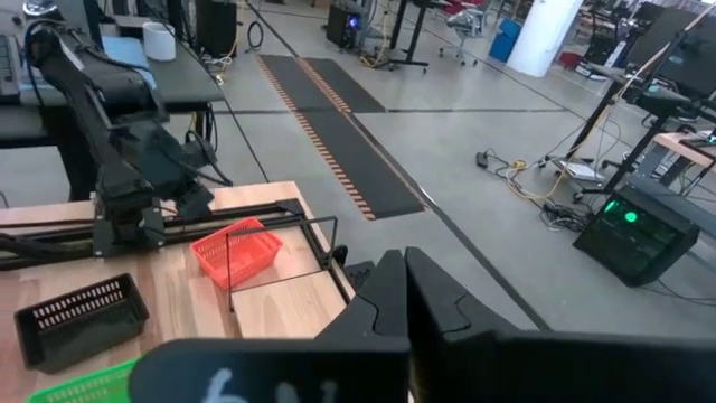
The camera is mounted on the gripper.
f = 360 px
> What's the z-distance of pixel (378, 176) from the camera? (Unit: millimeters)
Around 2941 millimeters.
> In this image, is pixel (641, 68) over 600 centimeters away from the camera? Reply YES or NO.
NO
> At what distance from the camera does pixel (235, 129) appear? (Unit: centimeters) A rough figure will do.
I'd say 303 centimeters.
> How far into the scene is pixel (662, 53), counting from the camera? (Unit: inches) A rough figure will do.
Close to 112 inches.
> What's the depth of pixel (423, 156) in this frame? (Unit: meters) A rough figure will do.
Somewhere near 3.37 meters.
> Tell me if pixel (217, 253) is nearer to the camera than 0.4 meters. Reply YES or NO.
NO
